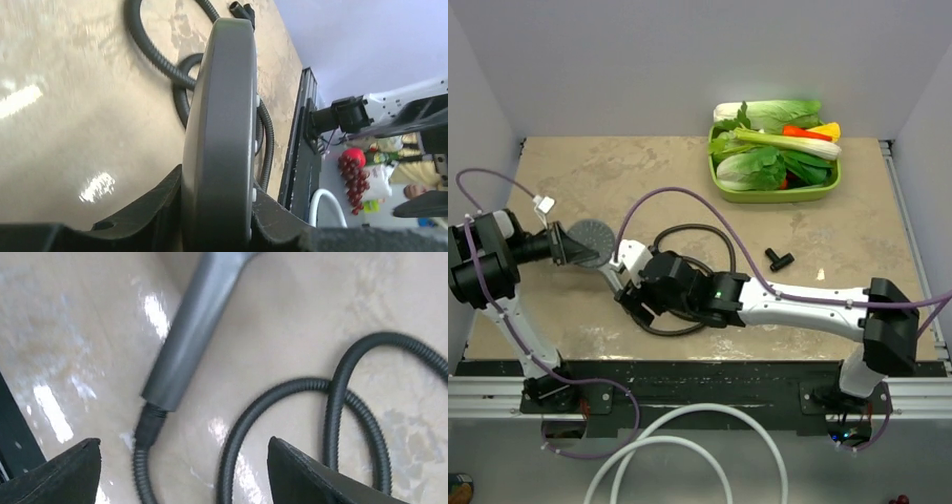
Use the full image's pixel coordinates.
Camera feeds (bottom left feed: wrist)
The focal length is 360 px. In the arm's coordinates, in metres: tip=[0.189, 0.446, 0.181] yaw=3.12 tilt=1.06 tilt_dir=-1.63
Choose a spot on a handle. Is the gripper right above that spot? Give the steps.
Handle: pixel (198, 325)
Where the gripper would land: (171, 456)
Gap right in the picture ≈ 0.015 m
Gap up in the picture ≈ 0.087 m
Picture right, in the arm's axes = (cos(yaw), sin(yaw)) = (cos(3.12), sin(3.12)) = (-1.000, 0.022)
Picture up, in the arm's axes = (-sin(yaw), cos(yaw)) = (-0.022, -1.000)
Move = gap right · picture right + gap up · picture up = 0.015 · (-1.000, 0.022) + 0.087 · (-0.022, -1.000) = (-0.017, -0.087) m
Goal = tip + move = (0.189, 0.446) + (-0.017, -0.087) = (0.172, 0.359) m
Distance to move = √((-0.017)² + (-0.087)²) = 0.089 m
Lined up (within 0.02 m)? 0.089 ≥ 0.02, so no
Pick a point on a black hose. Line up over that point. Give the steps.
Black hose: pixel (232, 449)
Where the gripper would land: (171, 456)
Gap right in the picture ≈ 0.051 m
Gap up in the picture ≈ 0.007 m
Picture right, in the arm's axes = (cos(yaw), sin(yaw)) = (cos(3.12), sin(3.12)) = (-1.000, 0.022)
Picture up, in the arm's axes = (-sin(yaw), cos(yaw)) = (-0.022, -1.000)
Move = gap right · picture right + gap up · picture up = 0.051 · (-1.000, 0.022) + 0.007 · (-0.022, -1.000) = (-0.051, -0.006) m
Goal = tip + move = (0.189, 0.446) + (-0.051, -0.006) = (0.138, 0.440) m
Distance to move = √((-0.051)² + (-0.006)²) = 0.051 m
Lined up before moving (within 0.02 m)? 0.051 ≥ 0.02, so no
